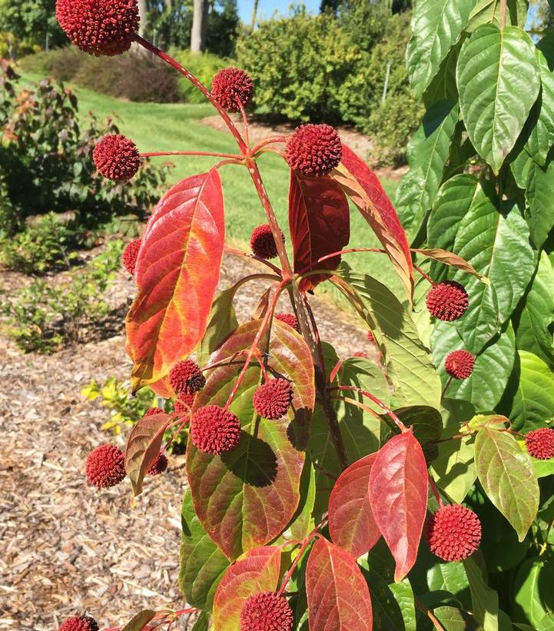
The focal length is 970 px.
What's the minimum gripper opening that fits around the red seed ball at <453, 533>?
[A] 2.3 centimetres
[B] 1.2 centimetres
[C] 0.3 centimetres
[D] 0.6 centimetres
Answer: A
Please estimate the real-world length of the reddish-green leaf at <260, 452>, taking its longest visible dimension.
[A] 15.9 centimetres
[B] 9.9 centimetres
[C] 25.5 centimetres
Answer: B
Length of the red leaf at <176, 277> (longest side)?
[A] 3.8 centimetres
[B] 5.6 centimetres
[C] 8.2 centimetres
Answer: C
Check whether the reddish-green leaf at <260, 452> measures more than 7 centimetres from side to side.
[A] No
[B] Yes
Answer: A
